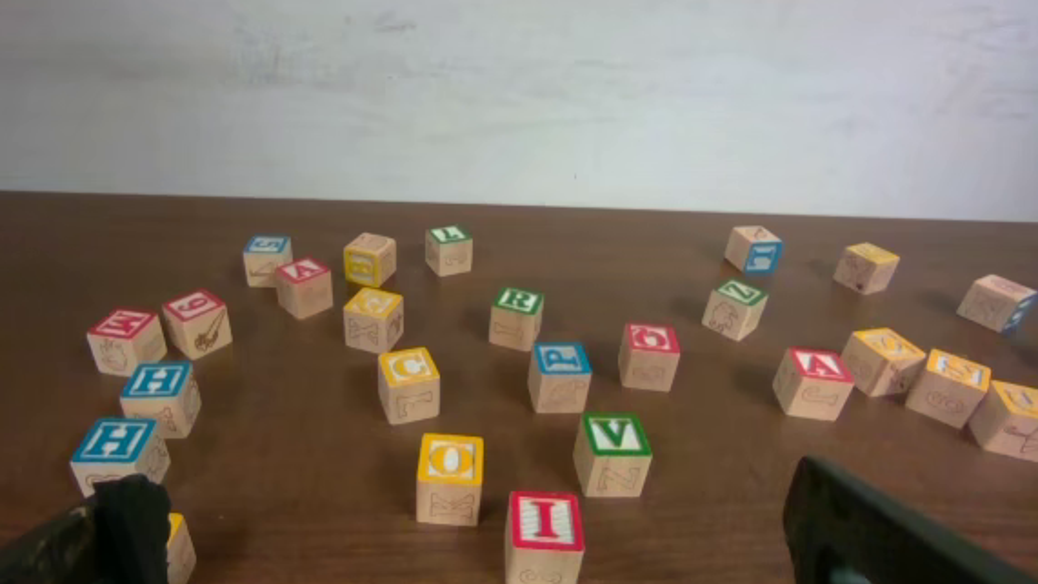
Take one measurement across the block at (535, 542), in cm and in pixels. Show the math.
Real size ≈ 3.3 cm
Edge pixels: (506, 542), (584, 542)
Apparent size = 584 - 506 = 78 px
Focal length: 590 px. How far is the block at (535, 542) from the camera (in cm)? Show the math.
Distance from the camera = focal length × real size / apparent size = 590 × 3.3 / 78 = 25.0 cm
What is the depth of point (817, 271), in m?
0.535
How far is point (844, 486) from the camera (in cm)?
7.7
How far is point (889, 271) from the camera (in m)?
0.496
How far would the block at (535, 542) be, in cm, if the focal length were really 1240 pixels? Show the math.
Distance from the camera = focal length × real size / apparent size = 1240 × 3.3 / 78 = 52.5 cm
